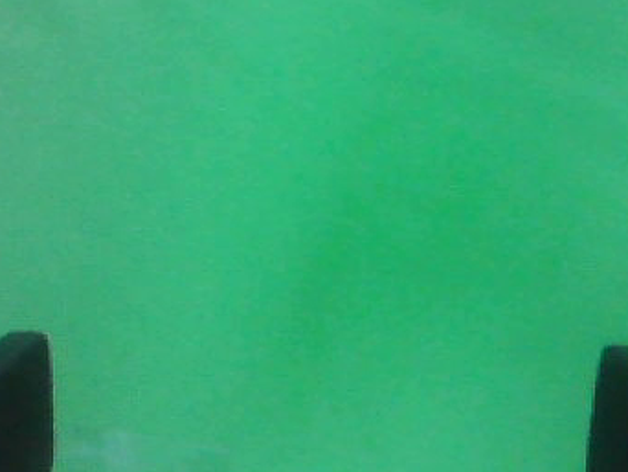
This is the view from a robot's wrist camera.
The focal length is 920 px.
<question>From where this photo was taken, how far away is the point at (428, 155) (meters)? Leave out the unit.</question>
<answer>0.340</answer>
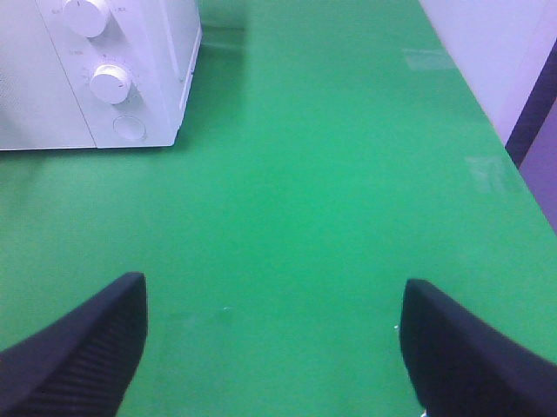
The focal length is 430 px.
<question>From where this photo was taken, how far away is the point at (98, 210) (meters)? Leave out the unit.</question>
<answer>0.465</answer>
